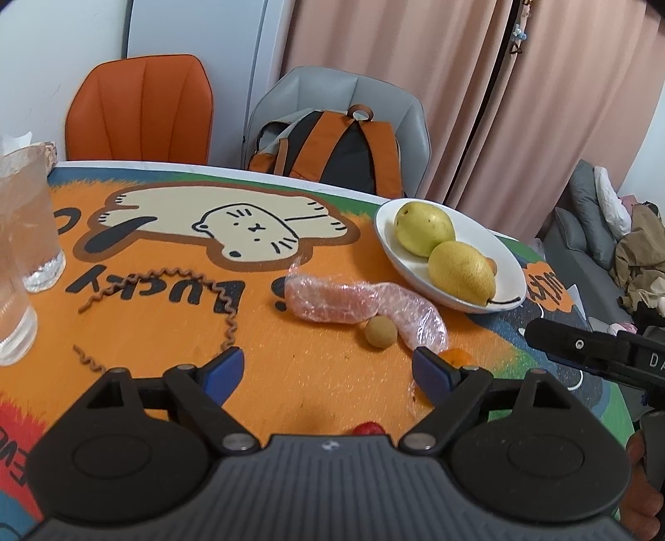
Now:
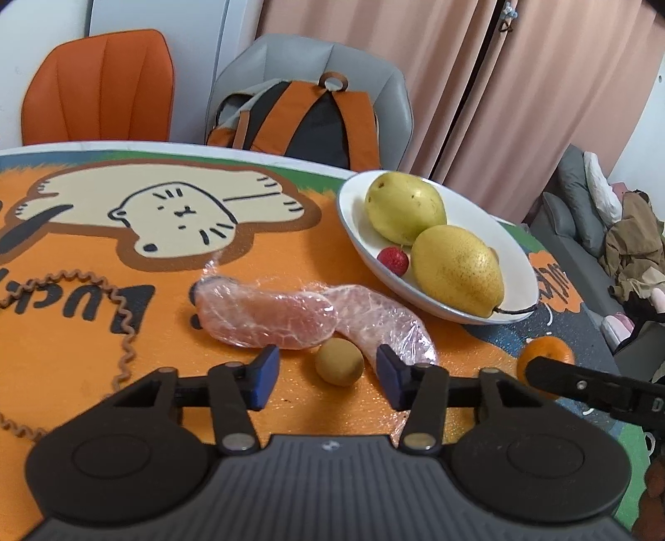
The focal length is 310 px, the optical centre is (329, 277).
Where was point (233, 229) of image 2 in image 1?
[296, 242]
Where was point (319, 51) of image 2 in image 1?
[345, 82]
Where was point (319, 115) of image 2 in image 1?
[348, 143]
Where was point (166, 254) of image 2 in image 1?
[249, 259]
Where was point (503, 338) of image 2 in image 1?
[499, 326]
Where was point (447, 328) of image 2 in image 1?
[454, 314]
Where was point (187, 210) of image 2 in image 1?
[258, 227]
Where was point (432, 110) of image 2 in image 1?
[448, 132]
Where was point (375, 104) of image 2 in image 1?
[397, 133]
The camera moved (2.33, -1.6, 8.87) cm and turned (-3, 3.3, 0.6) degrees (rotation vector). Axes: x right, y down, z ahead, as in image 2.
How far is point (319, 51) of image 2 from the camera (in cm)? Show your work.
In image 1: (345, 82)
Lens distortion: too large to triangulate
Estimated depth ≈ 61.5 cm
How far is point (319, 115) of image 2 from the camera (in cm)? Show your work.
In image 1: (348, 143)
Lens distortion: too large to triangulate
Estimated depth ≈ 56.6 cm
